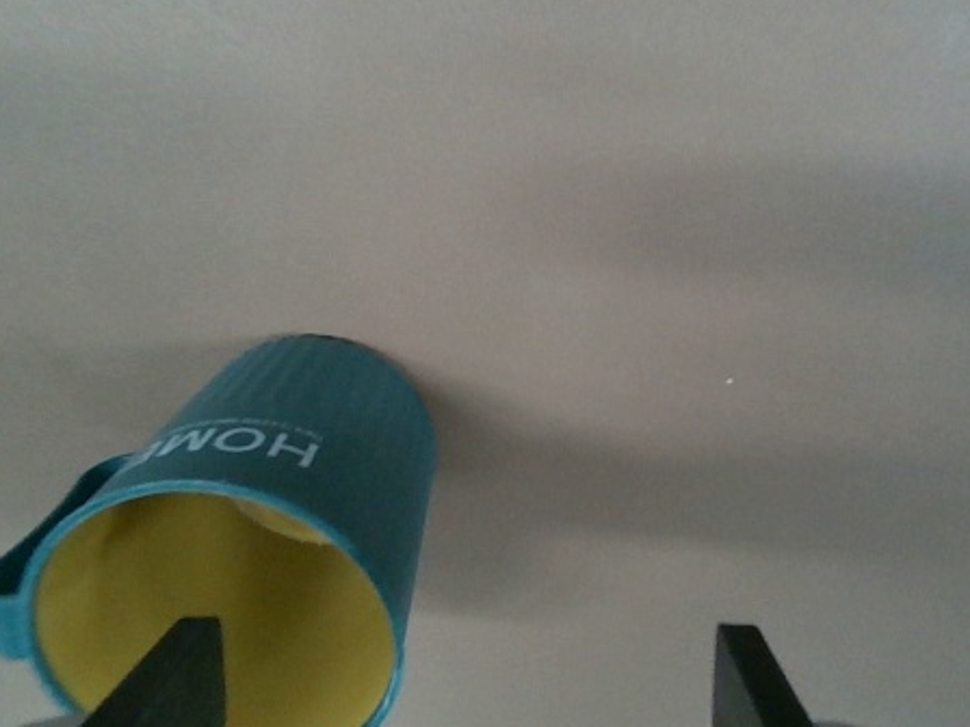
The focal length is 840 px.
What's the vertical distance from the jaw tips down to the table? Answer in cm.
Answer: roughly 10.7cm
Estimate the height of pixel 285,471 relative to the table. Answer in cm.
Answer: roughly 8.0cm
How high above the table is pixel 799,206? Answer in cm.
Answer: roughly 0.0cm
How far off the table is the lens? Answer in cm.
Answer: roughly 24.0cm
